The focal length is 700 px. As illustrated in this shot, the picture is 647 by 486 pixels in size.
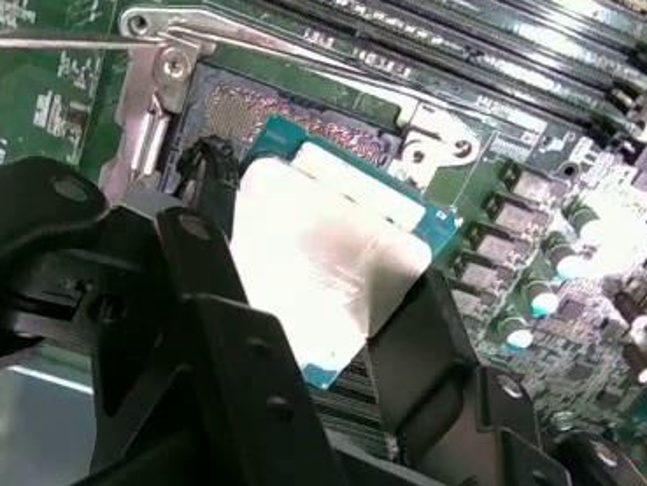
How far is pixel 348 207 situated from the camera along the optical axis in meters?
0.143

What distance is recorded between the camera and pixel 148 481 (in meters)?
0.071

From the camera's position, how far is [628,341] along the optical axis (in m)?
0.236

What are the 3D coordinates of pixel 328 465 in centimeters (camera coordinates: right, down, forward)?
(0.1, 2.4, 7.5)

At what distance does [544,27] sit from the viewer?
0.605ft

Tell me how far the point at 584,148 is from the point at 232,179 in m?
0.112

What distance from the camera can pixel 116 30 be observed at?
0.183 m

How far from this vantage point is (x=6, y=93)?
0.189m

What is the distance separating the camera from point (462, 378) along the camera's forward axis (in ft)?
0.427

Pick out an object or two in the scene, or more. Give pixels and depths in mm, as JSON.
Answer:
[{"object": "socket", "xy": [234, 116], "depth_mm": 191}, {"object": "cpu", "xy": [323, 262], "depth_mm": 149}]

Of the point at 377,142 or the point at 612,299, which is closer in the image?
the point at 377,142

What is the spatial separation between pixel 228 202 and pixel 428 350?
0.049 metres

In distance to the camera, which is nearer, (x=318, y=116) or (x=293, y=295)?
(x=293, y=295)

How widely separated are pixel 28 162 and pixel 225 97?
8.8cm

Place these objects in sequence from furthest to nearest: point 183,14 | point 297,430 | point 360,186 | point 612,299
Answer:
point 612,299 → point 183,14 → point 360,186 → point 297,430

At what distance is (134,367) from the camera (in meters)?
0.106

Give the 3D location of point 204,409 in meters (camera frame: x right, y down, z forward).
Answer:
(-0.014, 0.020, 0.080)

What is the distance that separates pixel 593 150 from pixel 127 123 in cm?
13.0
